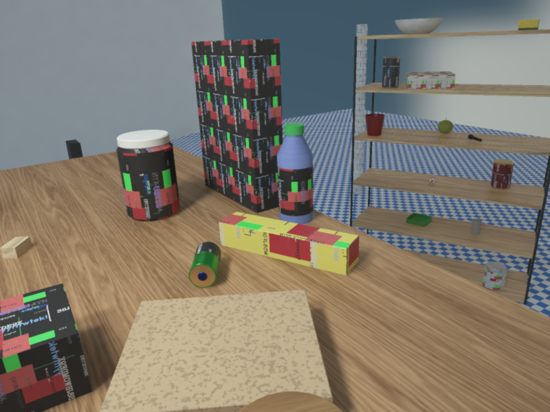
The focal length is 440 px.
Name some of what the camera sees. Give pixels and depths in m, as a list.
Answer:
- jar (148, 174): 0.705 m
- battery (205, 265): 0.523 m
- block (16, 247): 0.624 m
- bottle (295, 176): 0.673 m

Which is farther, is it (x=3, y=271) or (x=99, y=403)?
(x=3, y=271)

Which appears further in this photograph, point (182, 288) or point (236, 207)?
point (236, 207)

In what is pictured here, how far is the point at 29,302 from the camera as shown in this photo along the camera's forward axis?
1.325 feet

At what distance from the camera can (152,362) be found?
0.368 metres

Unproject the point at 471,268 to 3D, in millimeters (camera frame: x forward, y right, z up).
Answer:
(2025, 895, -287)

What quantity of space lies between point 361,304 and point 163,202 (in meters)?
0.385

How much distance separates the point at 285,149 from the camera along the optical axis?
670 millimetres

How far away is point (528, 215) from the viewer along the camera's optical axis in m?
2.593

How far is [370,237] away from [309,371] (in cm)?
33.0

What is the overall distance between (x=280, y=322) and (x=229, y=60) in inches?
18.11

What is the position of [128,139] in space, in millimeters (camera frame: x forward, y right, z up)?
(697, -230, 105)

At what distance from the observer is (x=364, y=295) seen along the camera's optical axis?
50.6cm

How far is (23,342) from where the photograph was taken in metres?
0.350

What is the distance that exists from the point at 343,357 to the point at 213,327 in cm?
12.3

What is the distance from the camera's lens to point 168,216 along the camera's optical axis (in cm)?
74.7

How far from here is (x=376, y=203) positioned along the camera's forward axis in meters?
2.871
